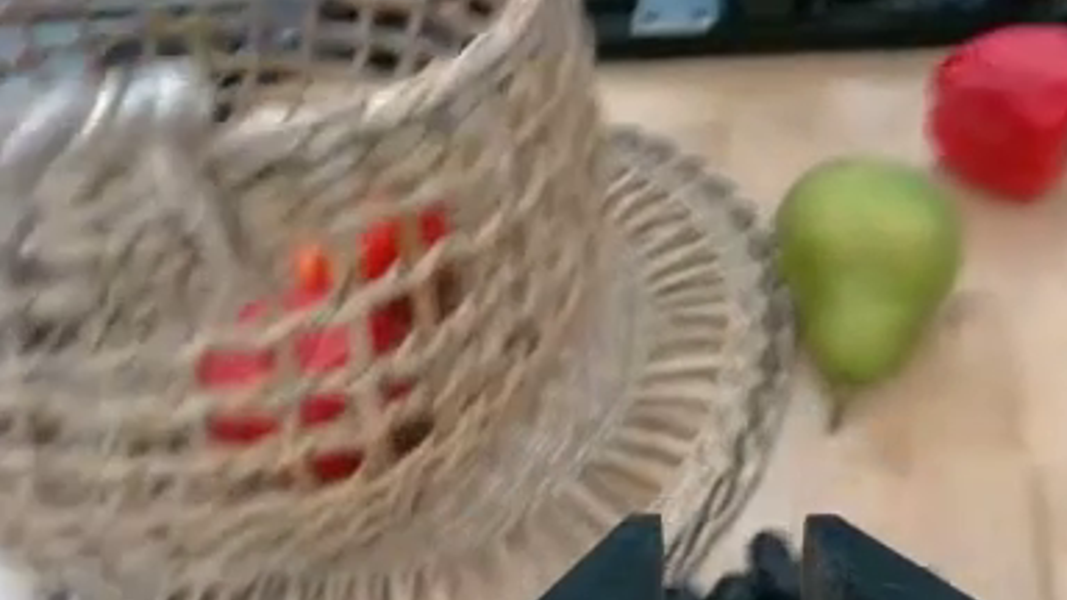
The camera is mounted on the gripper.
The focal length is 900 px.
[request] What's the camera's distance to the pear located at 865,218? No need to be exact.
[reply] From the lens, the pear located at 865,218 is about 0.36 metres away.
[request] need width of the pear located at 865,218
No need to be exact.
[reply] Measured across, the pear located at 865,218 comes to 0.07 metres.
[request] What is the true 3D distance from the basket located at 179,237 to the pear located at 865,218? No need to be exact.
[reply] The basket located at 179,237 and the pear located at 865,218 are 0.25 metres apart.
